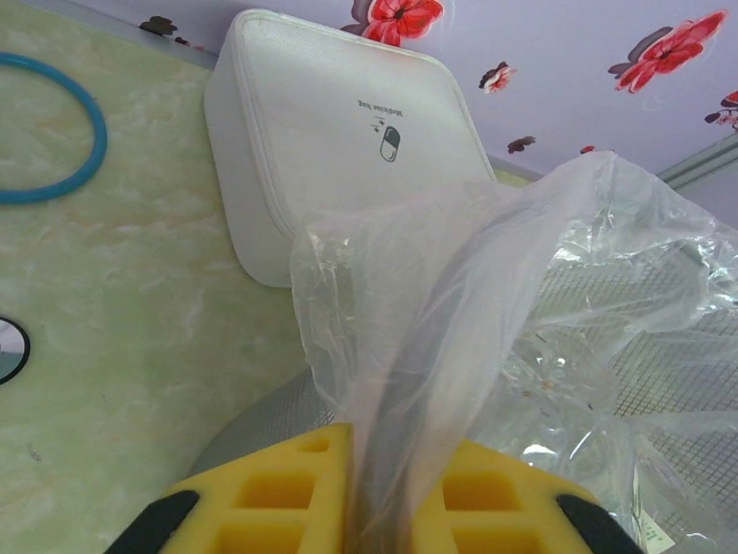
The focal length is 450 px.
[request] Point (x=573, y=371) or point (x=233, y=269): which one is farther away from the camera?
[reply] point (x=233, y=269)
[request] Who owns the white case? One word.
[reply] Unknown
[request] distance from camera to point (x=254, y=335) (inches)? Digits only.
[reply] 14.3
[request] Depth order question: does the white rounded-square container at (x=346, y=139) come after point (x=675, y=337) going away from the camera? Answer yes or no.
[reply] yes
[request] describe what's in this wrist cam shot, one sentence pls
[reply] A yellow gripper holds the clear plastic liner of a mesh bin, next to a white case with a capsule icon on a green marbled surface, with a blue ring partly in view and a floral wall behind.
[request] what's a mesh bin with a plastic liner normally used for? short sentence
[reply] It's normally used for collecting trash.
